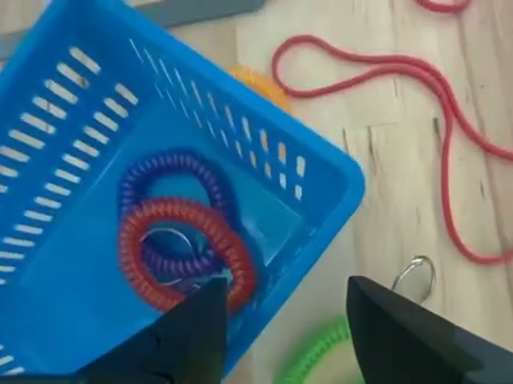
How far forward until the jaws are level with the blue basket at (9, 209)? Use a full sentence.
In the gripper's forward direction, the gap from the tips to the blue basket at (9, 209) measures 5.4 cm.
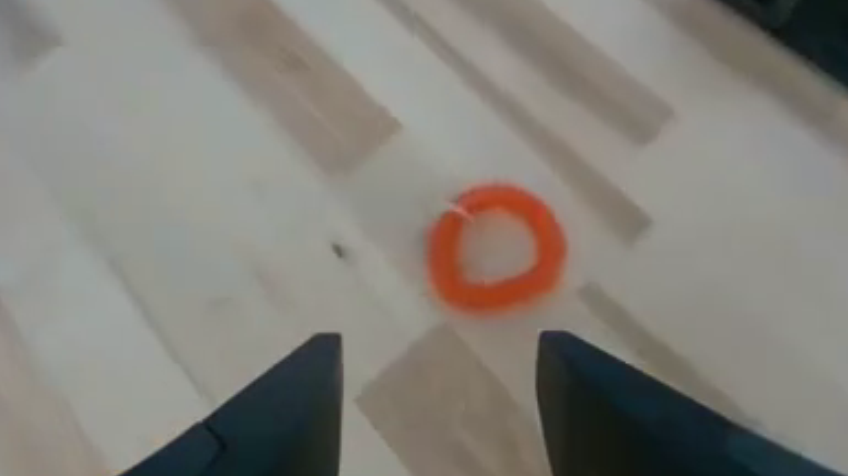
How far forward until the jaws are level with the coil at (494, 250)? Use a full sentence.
In the gripper's forward direction, the gap from the tips to the coil at (494, 250) measures 17.5 cm.
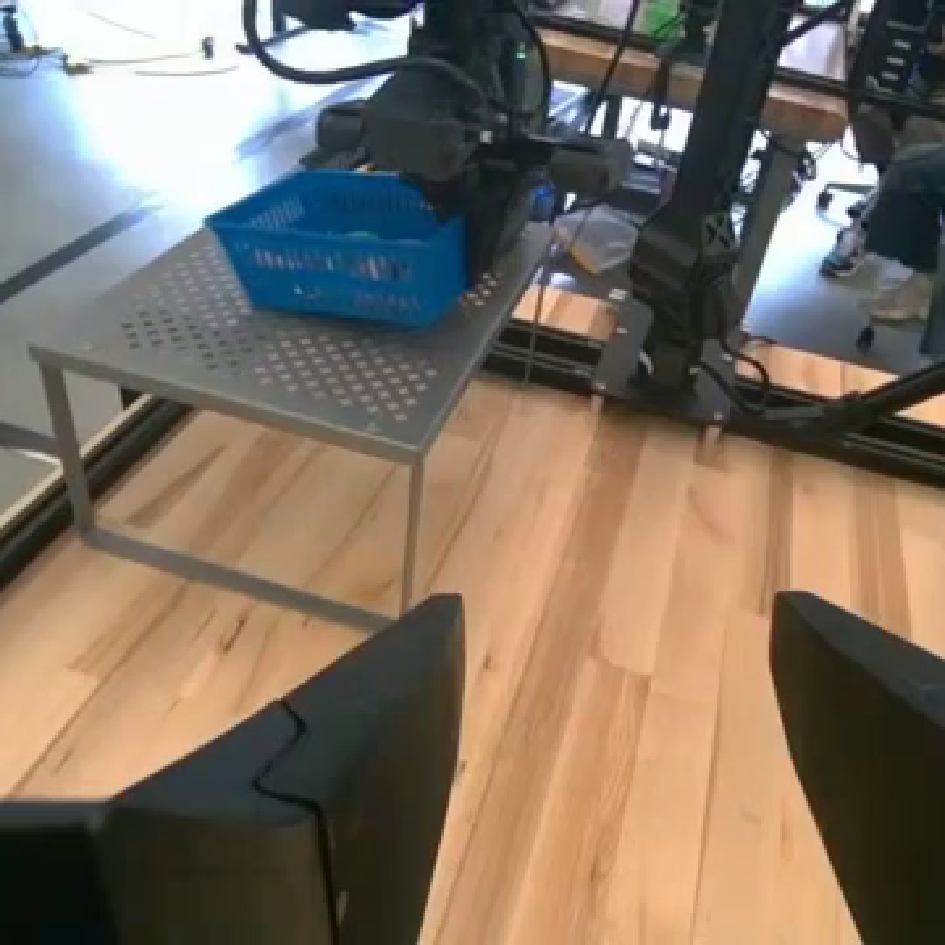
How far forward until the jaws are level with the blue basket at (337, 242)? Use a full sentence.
In the gripper's forward direction, the gap from the tips to the blue basket at (337, 242) measures 40.6 cm.
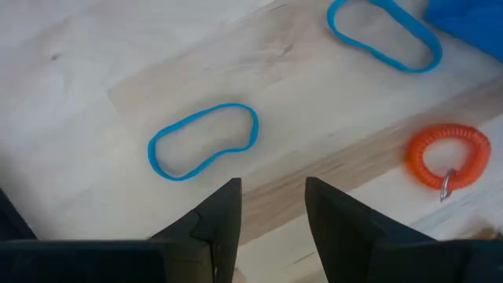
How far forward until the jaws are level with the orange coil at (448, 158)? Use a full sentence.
In the gripper's forward direction, the gap from the tips to the orange coil at (448, 158) measures 6.3 cm.
